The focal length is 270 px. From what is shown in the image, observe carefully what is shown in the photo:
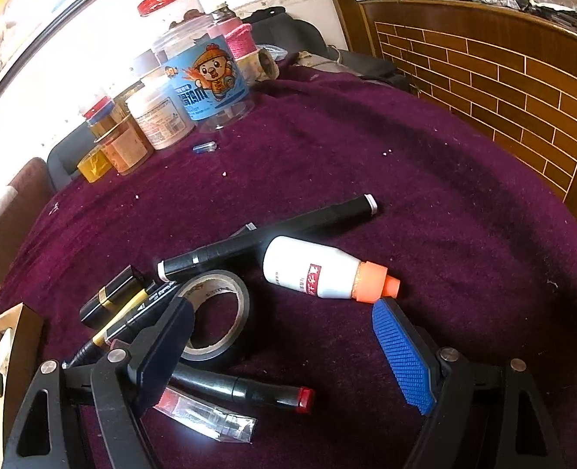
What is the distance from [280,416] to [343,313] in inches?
2.44

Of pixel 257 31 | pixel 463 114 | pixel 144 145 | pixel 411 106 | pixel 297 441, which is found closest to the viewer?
pixel 297 441

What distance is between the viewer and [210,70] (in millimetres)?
284

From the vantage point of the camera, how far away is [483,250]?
122mm

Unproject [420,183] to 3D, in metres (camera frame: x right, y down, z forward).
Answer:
(0.093, -0.035, 0.170)

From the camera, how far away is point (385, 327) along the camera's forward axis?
10.1cm

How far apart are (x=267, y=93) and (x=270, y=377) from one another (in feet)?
1.137

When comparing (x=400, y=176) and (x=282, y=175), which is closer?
(x=400, y=176)

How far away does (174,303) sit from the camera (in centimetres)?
10.2

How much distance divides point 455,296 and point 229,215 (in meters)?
0.173

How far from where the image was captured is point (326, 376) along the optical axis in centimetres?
11.4

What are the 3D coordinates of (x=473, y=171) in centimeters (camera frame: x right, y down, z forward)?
(12.1, -4.0, 14.1)

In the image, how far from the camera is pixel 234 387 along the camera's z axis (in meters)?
0.109

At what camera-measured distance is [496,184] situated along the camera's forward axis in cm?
12.8

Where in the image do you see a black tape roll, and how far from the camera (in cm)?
(214, 316), 15.5 cm

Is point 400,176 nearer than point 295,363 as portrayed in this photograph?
No

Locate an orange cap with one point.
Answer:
[370,283]

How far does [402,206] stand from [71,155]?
5.682 feet

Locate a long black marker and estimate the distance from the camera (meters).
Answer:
(266, 238), 0.157 meters

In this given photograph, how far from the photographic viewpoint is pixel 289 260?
5.29 inches

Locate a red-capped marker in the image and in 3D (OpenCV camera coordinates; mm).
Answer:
(244,390), at (-20, 72, 107)
